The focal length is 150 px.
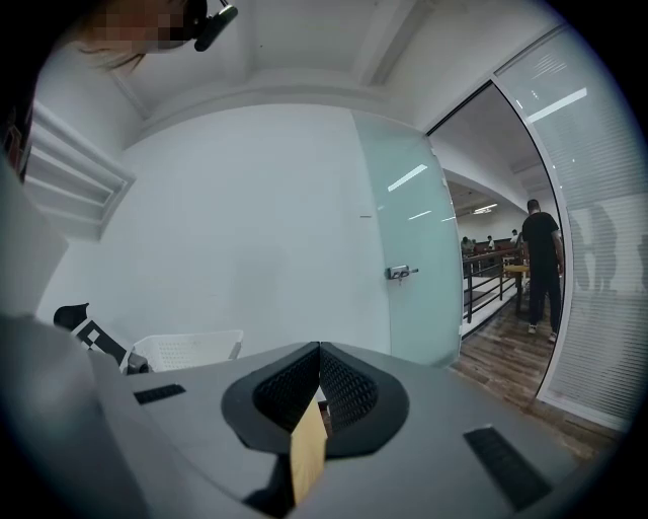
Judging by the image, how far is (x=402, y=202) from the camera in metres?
0.99

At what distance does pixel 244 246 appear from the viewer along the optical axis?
851 millimetres

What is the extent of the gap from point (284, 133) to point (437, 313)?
180.5 cm

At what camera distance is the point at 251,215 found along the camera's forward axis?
859 mm

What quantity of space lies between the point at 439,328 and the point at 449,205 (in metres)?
1.08

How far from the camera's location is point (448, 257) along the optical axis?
1.06m

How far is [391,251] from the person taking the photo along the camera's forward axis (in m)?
0.95

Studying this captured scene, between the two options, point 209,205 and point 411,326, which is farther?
point 411,326

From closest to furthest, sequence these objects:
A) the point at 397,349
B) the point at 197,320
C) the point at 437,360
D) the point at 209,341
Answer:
1. the point at 209,341
2. the point at 197,320
3. the point at 397,349
4. the point at 437,360

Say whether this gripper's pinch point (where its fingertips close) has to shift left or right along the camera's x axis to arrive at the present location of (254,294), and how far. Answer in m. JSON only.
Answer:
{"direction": "left", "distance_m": 0.393}

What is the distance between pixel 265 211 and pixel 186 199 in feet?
1.87

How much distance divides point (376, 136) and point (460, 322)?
1.79m

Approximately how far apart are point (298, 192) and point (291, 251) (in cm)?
39.0

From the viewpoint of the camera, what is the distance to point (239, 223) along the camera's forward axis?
84.4 cm

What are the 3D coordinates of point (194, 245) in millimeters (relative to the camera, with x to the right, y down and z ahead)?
(-789, -126, 786)

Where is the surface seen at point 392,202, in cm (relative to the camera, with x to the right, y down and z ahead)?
(49.4, -44.9, 97.5)

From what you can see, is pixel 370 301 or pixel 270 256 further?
pixel 370 301

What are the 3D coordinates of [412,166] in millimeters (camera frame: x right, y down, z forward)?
(755, -829, 1036)

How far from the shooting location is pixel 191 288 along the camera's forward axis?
77.9cm

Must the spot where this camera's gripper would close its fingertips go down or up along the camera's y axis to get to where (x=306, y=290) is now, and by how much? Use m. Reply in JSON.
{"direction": "down", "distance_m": 0.095}

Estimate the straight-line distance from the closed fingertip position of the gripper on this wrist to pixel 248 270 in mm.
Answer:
862

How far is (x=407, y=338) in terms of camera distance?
0.94m

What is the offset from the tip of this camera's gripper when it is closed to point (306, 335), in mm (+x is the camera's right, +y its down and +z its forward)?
(-92, 379, 804)

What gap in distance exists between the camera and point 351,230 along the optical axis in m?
0.98

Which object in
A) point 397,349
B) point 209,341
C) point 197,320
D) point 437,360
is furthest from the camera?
point 437,360

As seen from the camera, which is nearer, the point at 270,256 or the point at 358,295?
the point at 270,256

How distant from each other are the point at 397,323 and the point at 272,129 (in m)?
1.65
